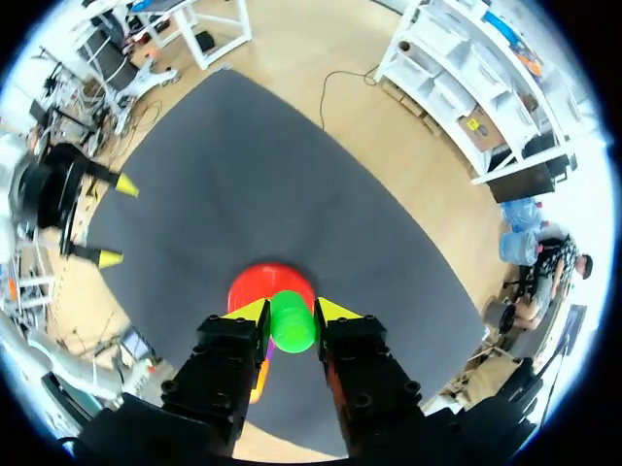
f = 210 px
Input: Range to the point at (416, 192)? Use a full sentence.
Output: The camera sees the point at (416, 192) at a depth of 116.4 centimetres.
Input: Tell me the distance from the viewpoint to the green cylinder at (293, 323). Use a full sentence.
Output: The green cylinder at (293, 323) sits 9.7 centimetres from the camera.
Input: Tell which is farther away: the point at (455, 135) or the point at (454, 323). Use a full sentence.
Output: Looking at the point at (455, 135) and the point at (454, 323), the one further back is the point at (455, 135).
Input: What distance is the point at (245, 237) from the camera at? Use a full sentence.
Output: The range from the camera to the point at (245, 237) is 38.8 centimetres.
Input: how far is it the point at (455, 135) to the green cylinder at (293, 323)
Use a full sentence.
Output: Measured in 3D, the distance from the point at (455, 135) to the green cylinder at (293, 323) is 157.3 centimetres.
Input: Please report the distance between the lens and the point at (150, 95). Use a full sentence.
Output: In camera coordinates, the point at (150, 95) has a depth of 120.0 centimetres.
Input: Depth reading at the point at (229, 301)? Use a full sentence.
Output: Seen from the camera, the point at (229, 301) lies at a depth of 36.2 centimetres.
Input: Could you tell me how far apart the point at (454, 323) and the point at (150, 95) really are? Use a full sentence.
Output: From the point at (454, 323) to the point at (150, 95) it is 242.8 centimetres.
